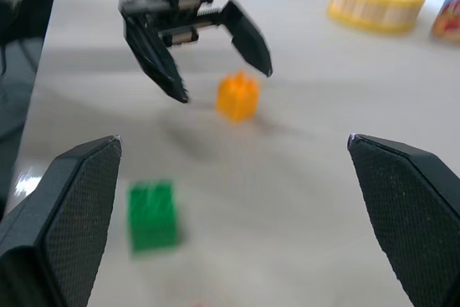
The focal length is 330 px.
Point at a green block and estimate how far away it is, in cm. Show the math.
Pixel: (153, 225)
Edge pixels: (148, 184), (155, 248)
Size in pixels = √((155 − 148)² + (248 − 184)²) = 64 px
Physical size ≈ 4.2 cm
Distance from the camera = focal length × physical size / size in pixels = 330 × 4.2 / 64 = 21.7 cm
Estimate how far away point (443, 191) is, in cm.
6.6
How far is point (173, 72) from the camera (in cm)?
23.9
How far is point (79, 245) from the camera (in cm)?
6.9
